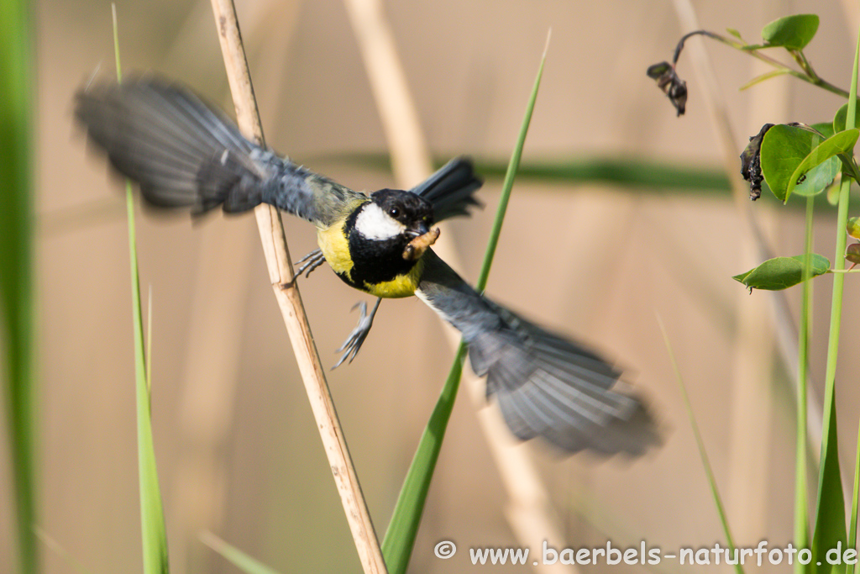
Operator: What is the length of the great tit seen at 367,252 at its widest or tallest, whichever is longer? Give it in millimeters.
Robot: 215
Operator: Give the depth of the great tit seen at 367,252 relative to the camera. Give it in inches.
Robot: 11.3
